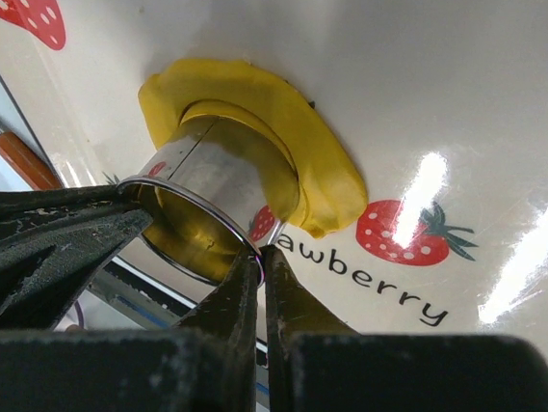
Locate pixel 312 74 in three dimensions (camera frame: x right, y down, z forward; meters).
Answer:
(0.011, -0.038, 0.120)

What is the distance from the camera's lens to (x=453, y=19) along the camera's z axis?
9.1 cm

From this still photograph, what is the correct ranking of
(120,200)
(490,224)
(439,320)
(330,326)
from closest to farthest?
(330,326)
(490,224)
(120,200)
(439,320)

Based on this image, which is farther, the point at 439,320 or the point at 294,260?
the point at 294,260

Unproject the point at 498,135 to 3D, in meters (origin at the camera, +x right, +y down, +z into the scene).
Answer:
(0.056, -0.017, 0.103)

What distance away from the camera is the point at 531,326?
0.14m

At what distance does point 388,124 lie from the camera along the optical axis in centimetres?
11.8

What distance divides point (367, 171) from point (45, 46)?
15.6 centimetres

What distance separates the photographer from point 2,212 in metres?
0.12

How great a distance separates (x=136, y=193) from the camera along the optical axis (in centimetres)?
15.0

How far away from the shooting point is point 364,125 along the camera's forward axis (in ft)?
0.40

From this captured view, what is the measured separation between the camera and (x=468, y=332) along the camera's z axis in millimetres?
167

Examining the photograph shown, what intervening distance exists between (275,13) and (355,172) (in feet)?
0.18

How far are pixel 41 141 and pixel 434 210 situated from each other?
0.21 m

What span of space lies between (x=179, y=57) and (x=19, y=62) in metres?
0.10

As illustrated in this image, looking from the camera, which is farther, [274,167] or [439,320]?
[439,320]

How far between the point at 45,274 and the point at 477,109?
5.47 inches

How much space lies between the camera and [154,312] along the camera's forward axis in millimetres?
430

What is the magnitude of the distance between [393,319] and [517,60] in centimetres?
13.0

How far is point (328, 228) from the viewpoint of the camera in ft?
0.53

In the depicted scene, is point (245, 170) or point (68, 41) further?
point (68, 41)

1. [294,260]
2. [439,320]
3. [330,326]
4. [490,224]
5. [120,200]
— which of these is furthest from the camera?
[294,260]

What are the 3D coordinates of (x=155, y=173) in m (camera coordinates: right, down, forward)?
(-0.038, -0.011, 0.133)
